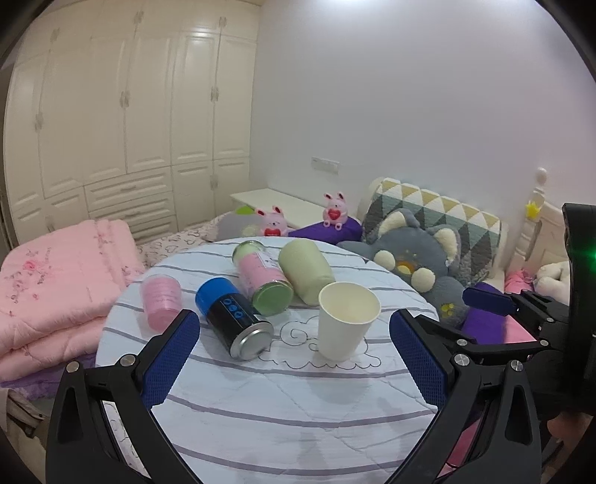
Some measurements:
### Need the closer of the spot at pixel x=182, y=102 and the spot at pixel x=188, y=348 to the camera.
The spot at pixel x=188, y=348.

### Is the spot at pixel x=392, y=114 nearer the camera than the spot at pixel x=344, y=188, or is it the reverse?
The spot at pixel x=392, y=114.

### What distance is the spot at pixel x=315, y=73 from the camera at?
127.3 centimetres.

### please estimate depth for the spot at pixel x=474, y=212
77.9 centimetres.

### What's the distance from my viewpoint to the spot at pixel x=332, y=280?
35.0 centimetres.

